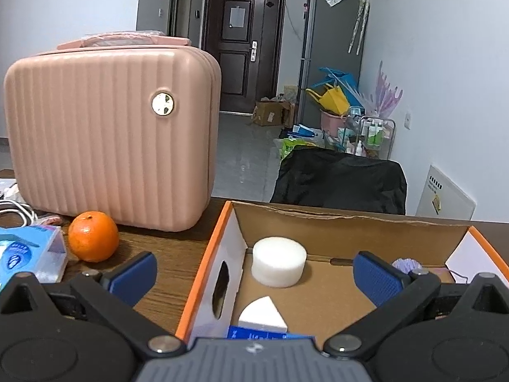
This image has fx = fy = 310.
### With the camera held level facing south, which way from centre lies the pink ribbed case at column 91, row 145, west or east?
east

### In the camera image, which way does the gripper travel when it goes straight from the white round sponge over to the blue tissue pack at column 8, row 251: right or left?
left

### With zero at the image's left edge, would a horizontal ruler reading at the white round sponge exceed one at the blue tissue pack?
yes

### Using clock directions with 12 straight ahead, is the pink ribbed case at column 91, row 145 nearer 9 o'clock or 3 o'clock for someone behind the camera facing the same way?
9 o'clock

